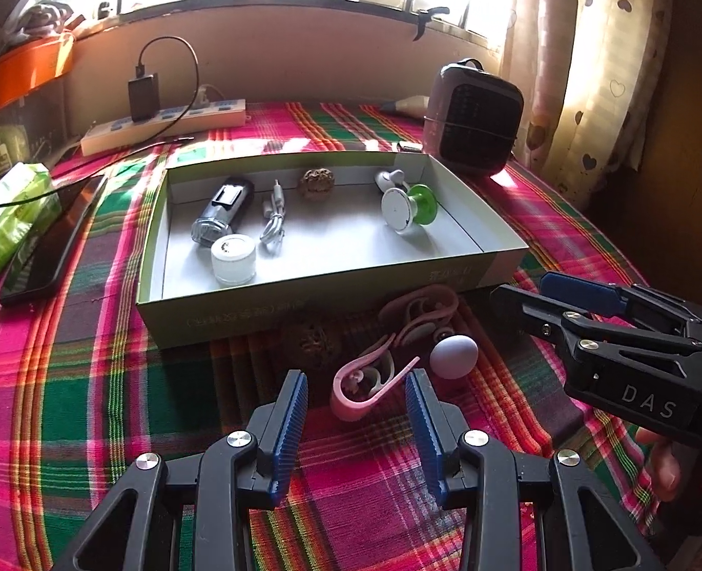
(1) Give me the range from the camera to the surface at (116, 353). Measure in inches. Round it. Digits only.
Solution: 5
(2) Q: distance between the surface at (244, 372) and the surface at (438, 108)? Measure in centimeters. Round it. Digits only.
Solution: 32
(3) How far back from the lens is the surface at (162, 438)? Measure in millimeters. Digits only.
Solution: 112
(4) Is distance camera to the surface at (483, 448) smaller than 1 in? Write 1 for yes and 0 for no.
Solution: 0
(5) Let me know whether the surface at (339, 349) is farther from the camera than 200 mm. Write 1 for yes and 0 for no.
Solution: 0
